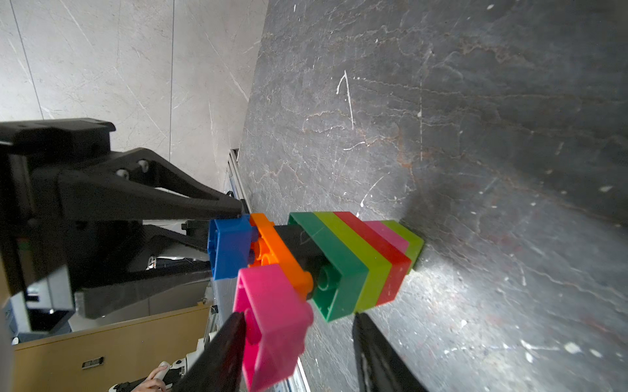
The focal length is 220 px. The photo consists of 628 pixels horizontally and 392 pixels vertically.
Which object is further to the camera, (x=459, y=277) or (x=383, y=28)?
(x=383, y=28)

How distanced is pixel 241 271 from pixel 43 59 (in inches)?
26.19

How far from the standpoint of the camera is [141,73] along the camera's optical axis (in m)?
0.51

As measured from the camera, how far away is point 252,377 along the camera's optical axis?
0.266ft

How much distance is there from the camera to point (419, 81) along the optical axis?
18.2 centimetres

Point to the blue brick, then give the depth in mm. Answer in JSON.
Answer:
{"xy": [227, 247], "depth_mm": 128}

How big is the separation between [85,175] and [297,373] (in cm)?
36.8

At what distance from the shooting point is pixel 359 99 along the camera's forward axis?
0.24m

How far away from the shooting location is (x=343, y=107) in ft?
0.85

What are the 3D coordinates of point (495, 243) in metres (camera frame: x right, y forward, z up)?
(0.120, 0.138, -0.027)

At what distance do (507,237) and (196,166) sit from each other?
2.441 ft

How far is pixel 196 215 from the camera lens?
125 millimetres

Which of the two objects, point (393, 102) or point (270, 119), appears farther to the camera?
point (270, 119)

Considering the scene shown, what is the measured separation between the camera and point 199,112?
0.61 meters

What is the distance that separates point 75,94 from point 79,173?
59.5cm

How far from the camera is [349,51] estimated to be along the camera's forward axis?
0.25 m

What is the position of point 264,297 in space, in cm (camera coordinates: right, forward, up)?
(-1.5, 8.7, -3.7)

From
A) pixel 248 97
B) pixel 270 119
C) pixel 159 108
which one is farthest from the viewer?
pixel 248 97
